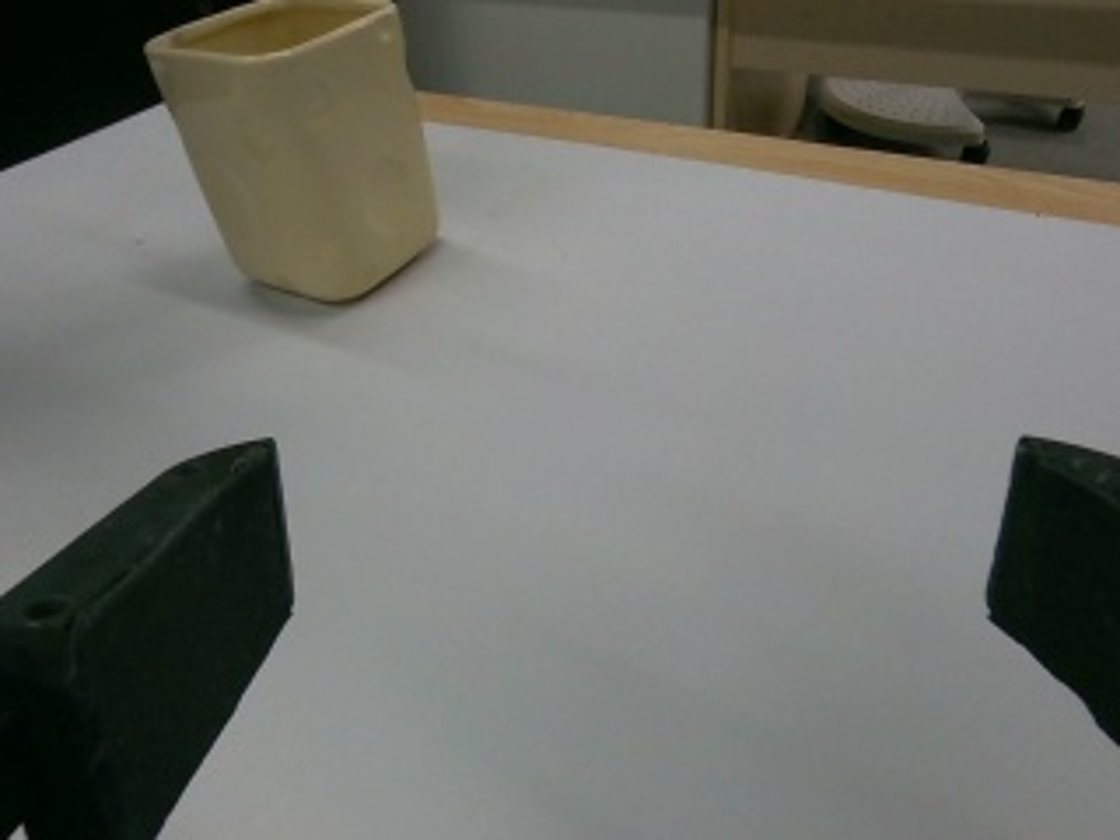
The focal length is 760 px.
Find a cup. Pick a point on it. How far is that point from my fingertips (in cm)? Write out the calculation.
Where the fingertips would meet: at (629, 463), depth ≈ 11.2 cm
Cup: at (278, 75), depth ≈ 27.3 cm
Ahead = object depth - fingertip depth = 27.3 - 11.2 = 16.1 cm
Right of the fingertips ≈ -11.4 cm
Down from the fingertips ≈ -13.1 cm
Straight-line distance = √(ahead² + right² + down²) = √(16.1² + (-11.4)² + (-13.1)²) = 23.7 cm
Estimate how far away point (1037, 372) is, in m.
0.273
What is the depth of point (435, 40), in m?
1.596
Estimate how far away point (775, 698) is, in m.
0.189
